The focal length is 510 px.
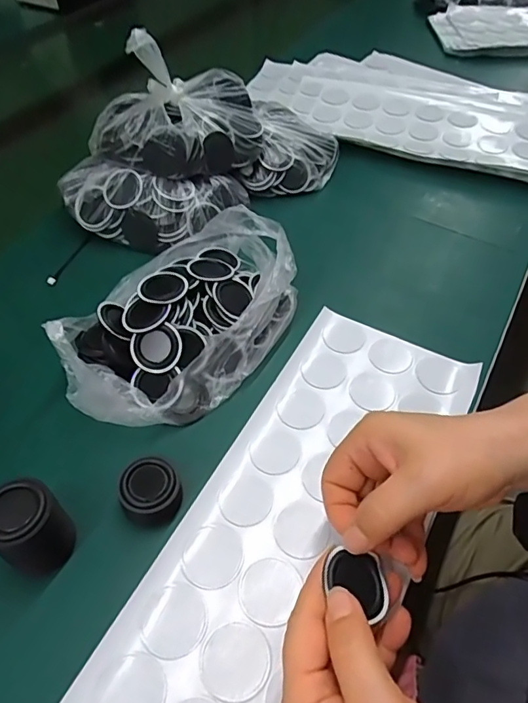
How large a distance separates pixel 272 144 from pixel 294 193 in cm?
5.5

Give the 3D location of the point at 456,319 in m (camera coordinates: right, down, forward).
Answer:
(0.165, -0.028, 0.435)

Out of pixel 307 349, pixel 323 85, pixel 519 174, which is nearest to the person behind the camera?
pixel 307 349

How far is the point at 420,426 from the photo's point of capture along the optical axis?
0.899 feet

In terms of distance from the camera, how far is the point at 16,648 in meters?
0.284

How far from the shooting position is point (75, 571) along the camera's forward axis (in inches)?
12.29

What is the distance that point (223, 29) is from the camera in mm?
1255

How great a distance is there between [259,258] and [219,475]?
185mm

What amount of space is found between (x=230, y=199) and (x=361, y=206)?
0.472ft

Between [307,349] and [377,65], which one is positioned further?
[377,65]

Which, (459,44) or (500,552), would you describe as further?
(459,44)

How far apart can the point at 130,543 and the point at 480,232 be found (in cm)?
43.8

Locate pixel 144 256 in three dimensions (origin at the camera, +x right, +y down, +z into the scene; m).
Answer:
(-0.116, -0.092, 0.491)

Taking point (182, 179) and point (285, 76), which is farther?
point (285, 76)

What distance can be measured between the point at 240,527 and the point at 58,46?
0.962m

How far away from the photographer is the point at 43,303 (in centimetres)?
44.6

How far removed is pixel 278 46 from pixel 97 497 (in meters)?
1.199

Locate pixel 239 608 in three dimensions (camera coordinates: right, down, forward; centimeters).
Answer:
(-1.4, 15.1, 29.8)

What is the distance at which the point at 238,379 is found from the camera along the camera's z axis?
39.0cm

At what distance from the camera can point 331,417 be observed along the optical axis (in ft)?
1.254

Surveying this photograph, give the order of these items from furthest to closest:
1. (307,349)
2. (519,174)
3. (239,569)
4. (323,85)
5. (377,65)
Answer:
(377,65), (323,85), (519,174), (307,349), (239,569)

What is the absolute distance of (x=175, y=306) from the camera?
391 millimetres

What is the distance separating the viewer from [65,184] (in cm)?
48.8
